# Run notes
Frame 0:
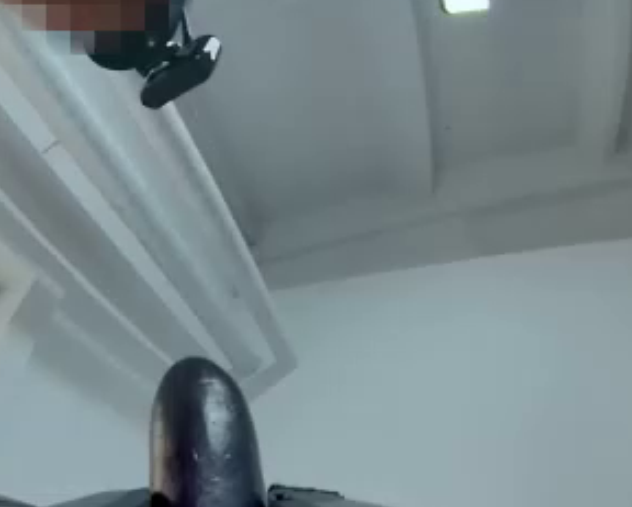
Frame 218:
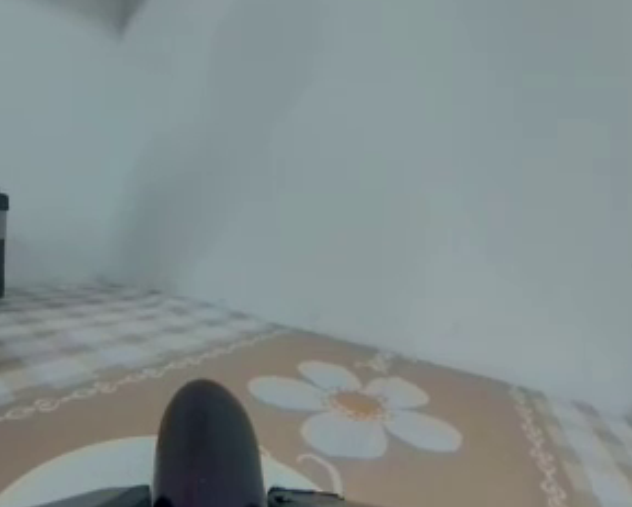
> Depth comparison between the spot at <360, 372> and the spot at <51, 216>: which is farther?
Of the spot at <360, 372> and the spot at <51, 216>, the one farther from the camera is the spot at <51, 216>.
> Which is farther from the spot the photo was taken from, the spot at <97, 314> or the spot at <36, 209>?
Comparing the spot at <36, 209> and the spot at <97, 314>, the more distant object is the spot at <36, 209>.
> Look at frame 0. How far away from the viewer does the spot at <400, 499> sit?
The spot at <400, 499> appears at a camera distance of 93.7 cm.
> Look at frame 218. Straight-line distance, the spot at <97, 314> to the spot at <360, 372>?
In the real scene, the spot at <97, 314> and the spot at <360, 372> are separated by 37.0 cm, point to point.
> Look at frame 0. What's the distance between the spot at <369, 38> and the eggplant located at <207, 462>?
The direct distance between the spot at <369, 38> and the eggplant located at <207, 462> works out to 193.4 cm.
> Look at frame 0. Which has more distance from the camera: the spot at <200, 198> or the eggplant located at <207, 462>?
Of the eggplant located at <207, 462> and the spot at <200, 198>, the one with the larger depth is the spot at <200, 198>.
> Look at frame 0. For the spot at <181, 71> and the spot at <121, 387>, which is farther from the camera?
Given the spot at <181, 71> and the spot at <121, 387>, the farther one from the lens is the spot at <121, 387>.
